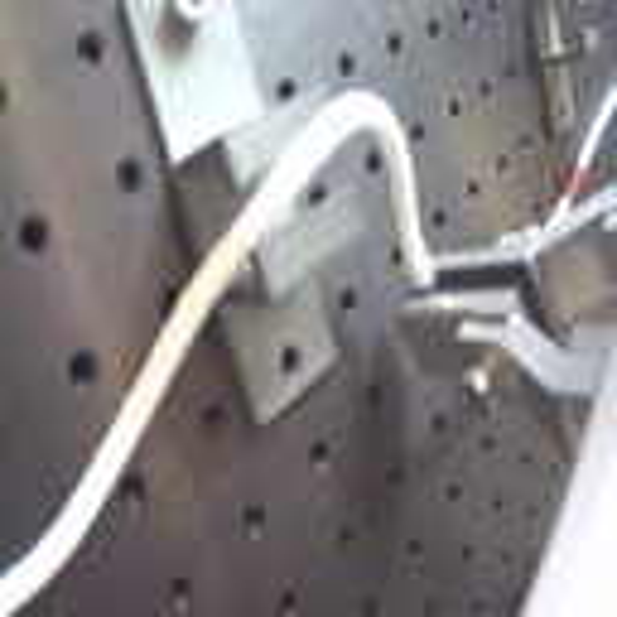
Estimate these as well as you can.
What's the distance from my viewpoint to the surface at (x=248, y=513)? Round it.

14 centimeters

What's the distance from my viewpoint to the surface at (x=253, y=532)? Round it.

13 centimeters

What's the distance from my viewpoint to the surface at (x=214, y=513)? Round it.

12 centimeters

